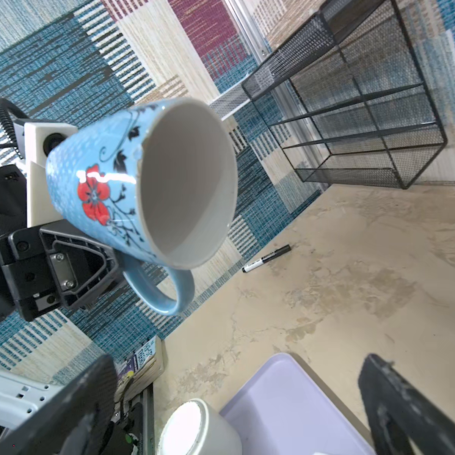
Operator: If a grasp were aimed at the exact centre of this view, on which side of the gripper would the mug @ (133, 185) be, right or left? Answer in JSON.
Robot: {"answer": "left"}
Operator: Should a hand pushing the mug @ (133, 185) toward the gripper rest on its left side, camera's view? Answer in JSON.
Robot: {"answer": "yes"}
